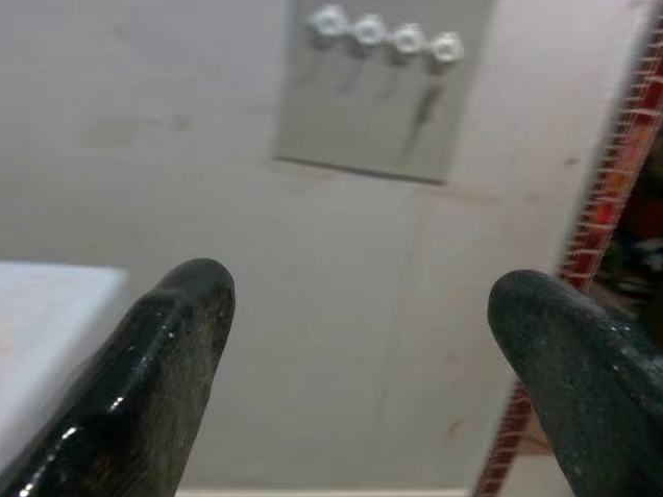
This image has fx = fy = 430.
How far from the camera would you say pixel 612,89 is? Measure in meters. Round it. Leave out the unit.
Answer:
0.74
How far does the camera sit from pixel 188,300? Measure in meters. Round it. Leave out the unit.
Answer:
0.08
Which is nearer to us in this shot, pixel 281,29 or pixel 189,338?
Answer:
pixel 189,338
Judge whether pixel 392,177 lies more than 0.4 metres away from the camera.
Answer:
Yes
Which is closer: pixel 355,183, pixel 205,311?
Answer:
pixel 205,311
Please give distance of pixel 188,300 from pixel 392,177. Measure in meters. Round it. Leave out the unit.
Answer:
0.67
How far apart are pixel 205,311 and pixel 281,29 in real space, point to point? Measure in meters. Round it. Leave out the unit.
Answer:
0.63
